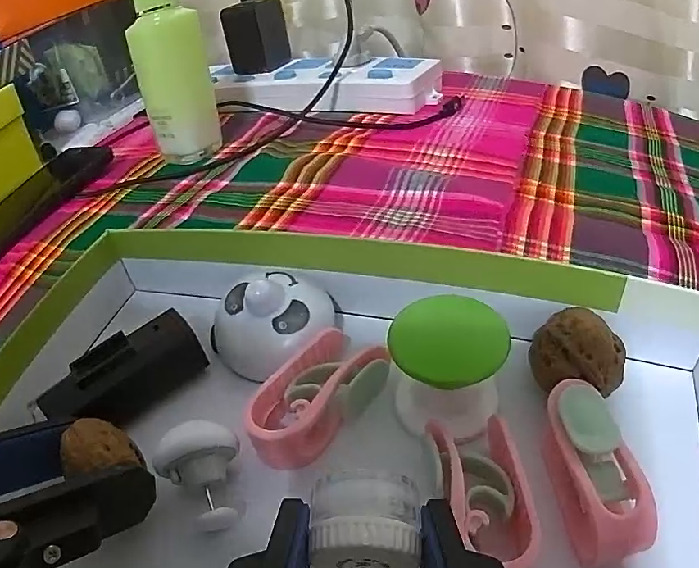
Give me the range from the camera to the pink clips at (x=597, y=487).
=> Approximately 10.4 centimeters
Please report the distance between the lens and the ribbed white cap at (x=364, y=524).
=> Approximately 9.8 centimeters
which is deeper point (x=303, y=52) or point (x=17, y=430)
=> Point (x=303, y=52)
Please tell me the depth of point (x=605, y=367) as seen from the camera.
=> Approximately 12.8 centimeters
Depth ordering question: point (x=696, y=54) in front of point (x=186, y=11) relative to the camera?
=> No
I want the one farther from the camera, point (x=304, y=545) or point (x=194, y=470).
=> Point (x=194, y=470)
